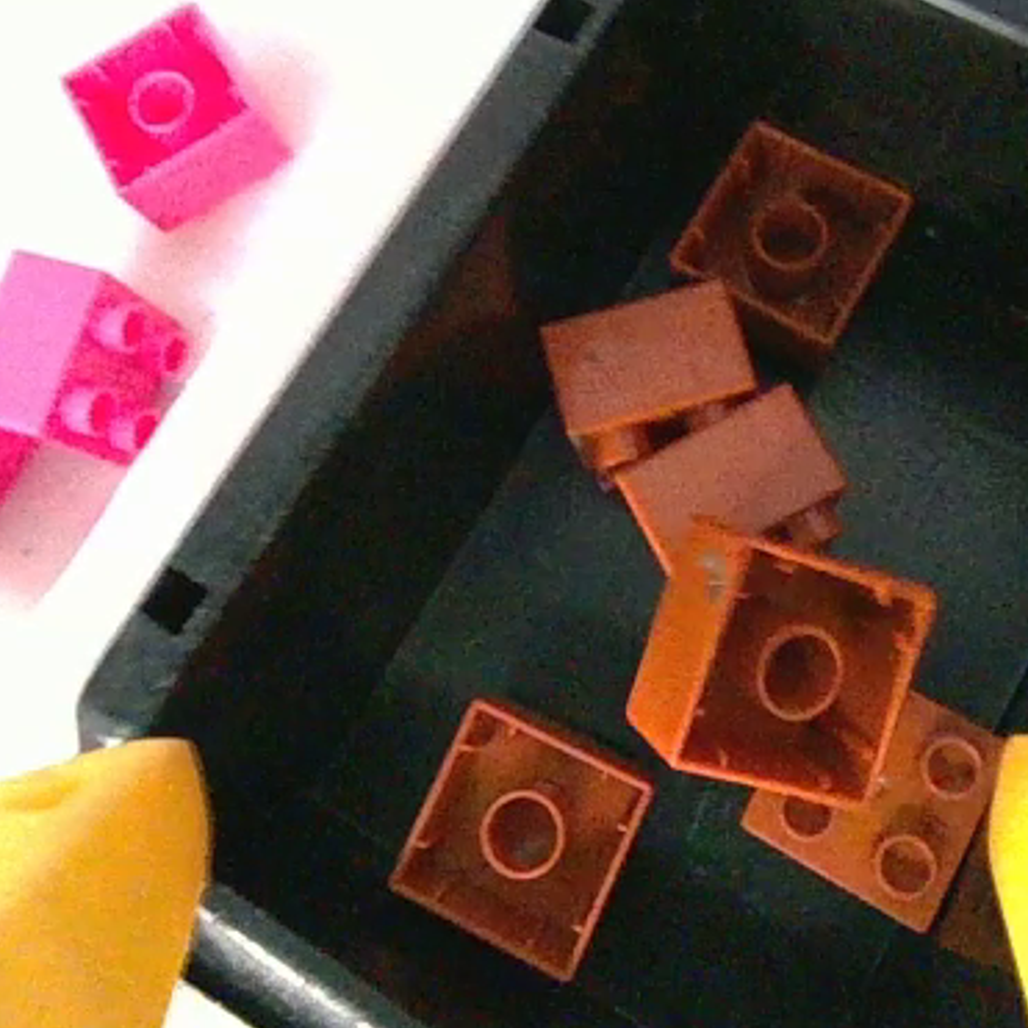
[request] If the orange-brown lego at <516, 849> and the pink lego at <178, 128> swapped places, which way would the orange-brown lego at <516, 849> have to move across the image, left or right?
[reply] left
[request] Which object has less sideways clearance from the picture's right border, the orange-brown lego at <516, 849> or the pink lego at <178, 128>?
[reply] the orange-brown lego
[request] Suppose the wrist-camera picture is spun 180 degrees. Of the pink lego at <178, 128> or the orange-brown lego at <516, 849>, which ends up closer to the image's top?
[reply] the orange-brown lego
